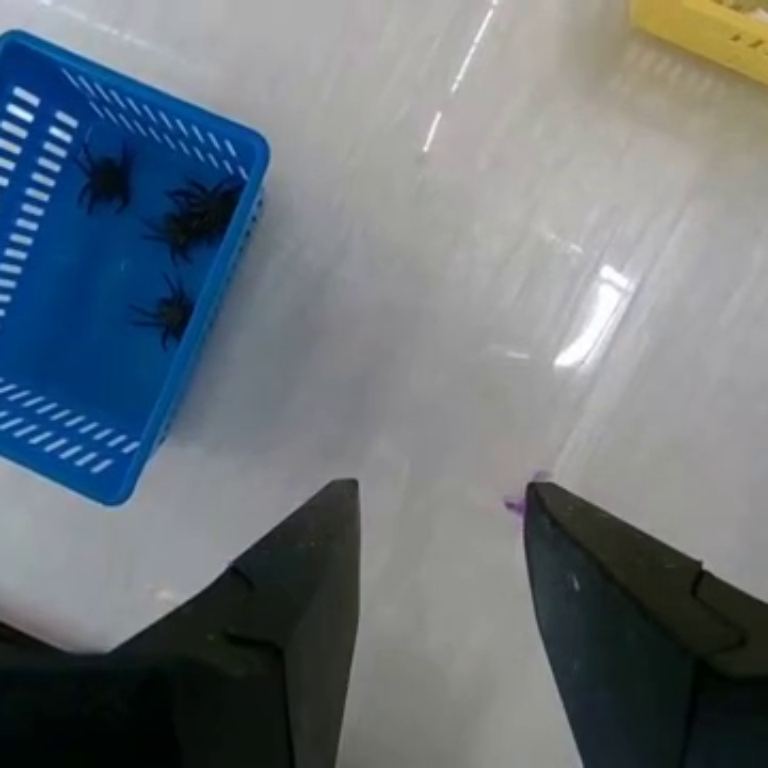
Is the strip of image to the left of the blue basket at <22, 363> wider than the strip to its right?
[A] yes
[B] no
[B] no

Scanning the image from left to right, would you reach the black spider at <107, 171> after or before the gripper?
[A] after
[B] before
[B] before

